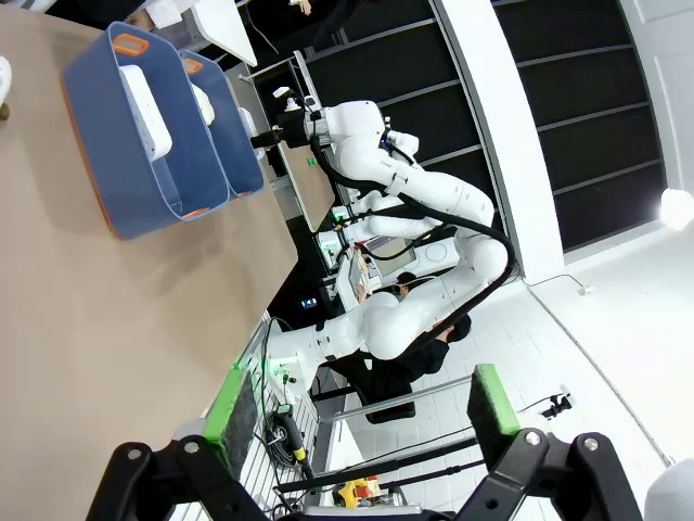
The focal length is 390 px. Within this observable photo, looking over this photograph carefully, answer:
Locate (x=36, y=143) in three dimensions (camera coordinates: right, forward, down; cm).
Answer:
(-33.4, 31.6, -13.2)

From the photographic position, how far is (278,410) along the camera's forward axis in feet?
3.174

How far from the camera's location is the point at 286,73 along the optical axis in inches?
164.79

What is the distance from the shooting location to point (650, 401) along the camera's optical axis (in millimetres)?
2040

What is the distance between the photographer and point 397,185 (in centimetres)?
83.3

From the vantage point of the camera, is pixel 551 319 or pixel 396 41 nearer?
pixel 551 319

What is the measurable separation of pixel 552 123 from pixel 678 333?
2557 mm

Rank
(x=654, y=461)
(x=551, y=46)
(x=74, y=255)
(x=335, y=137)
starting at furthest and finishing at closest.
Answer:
(x=551, y=46), (x=654, y=461), (x=335, y=137), (x=74, y=255)

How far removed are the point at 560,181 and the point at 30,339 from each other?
4646mm

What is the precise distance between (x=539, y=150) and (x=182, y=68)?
4199mm

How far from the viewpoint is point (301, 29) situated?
237.7cm

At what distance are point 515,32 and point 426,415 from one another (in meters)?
3.937

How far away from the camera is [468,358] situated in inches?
137.96

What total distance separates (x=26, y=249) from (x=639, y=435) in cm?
293.5

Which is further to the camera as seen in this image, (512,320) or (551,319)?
(512,320)

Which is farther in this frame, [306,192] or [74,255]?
[306,192]

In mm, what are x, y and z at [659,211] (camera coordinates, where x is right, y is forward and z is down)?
(3967, 3828, -699)

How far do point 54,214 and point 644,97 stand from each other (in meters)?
5.354

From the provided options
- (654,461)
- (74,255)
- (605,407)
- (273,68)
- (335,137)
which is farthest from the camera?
(273,68)

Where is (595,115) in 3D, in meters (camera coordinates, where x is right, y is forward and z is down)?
(2.828, 3.609, -1.706)

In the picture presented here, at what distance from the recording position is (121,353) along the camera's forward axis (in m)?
0.379

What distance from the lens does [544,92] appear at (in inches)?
142.88

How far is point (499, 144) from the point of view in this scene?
153.26 inches
